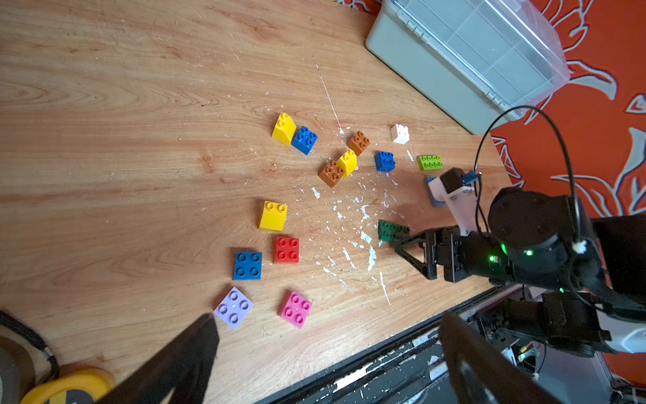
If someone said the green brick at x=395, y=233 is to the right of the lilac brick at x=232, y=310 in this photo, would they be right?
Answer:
yes
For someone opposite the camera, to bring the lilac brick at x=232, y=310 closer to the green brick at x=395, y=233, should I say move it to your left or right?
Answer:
left
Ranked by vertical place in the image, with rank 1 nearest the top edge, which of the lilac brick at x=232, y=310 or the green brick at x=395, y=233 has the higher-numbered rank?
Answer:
the lilac brick
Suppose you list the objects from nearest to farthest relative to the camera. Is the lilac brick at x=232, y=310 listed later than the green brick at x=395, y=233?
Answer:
no
